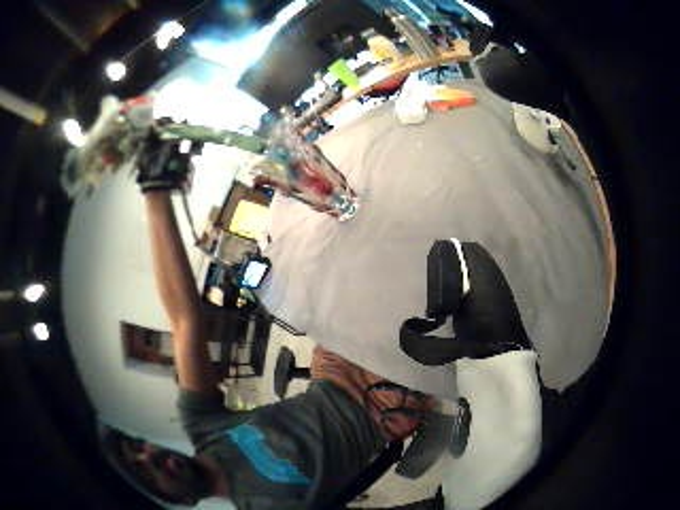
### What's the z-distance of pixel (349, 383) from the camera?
The depth is 419 mm.

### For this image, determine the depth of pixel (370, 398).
About 379 mm.

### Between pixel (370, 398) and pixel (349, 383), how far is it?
About 77 mm apart.

